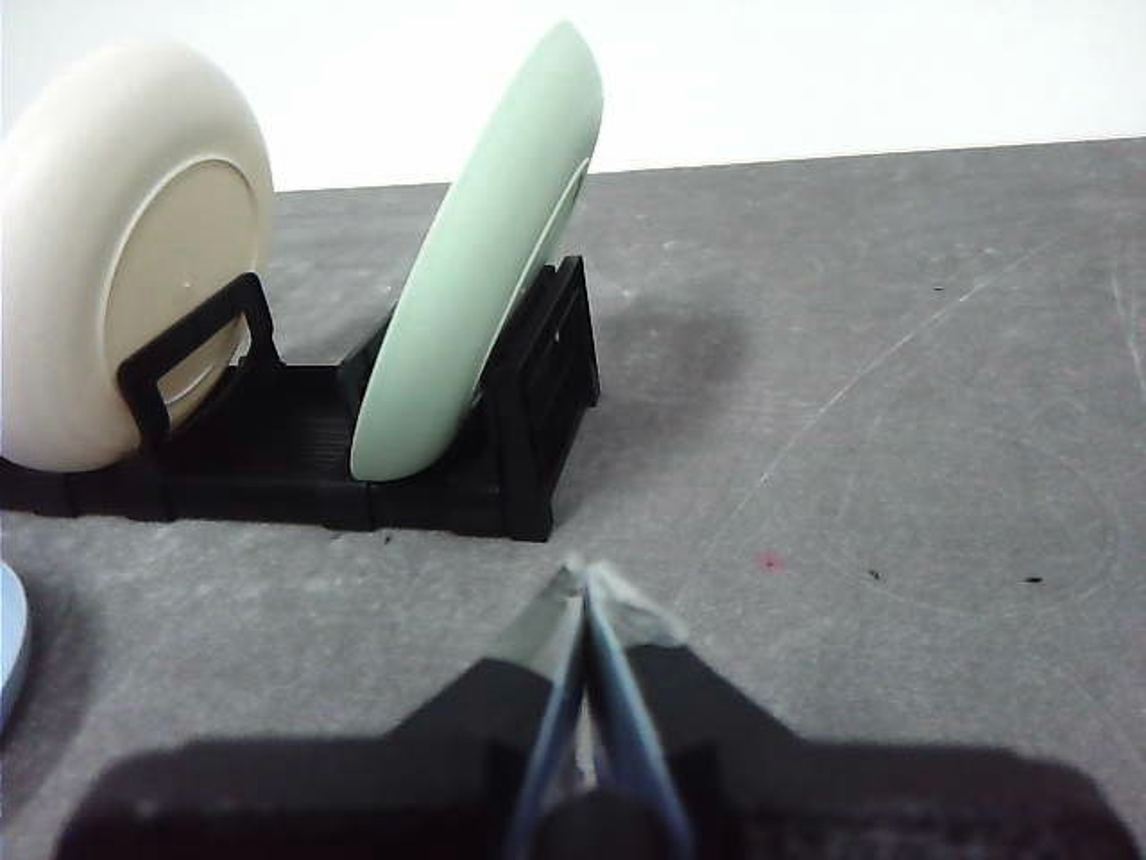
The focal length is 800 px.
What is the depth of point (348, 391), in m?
0.320
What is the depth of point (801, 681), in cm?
25.6
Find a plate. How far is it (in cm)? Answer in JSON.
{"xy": [495, 232], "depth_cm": 25.0}
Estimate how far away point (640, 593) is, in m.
0.298
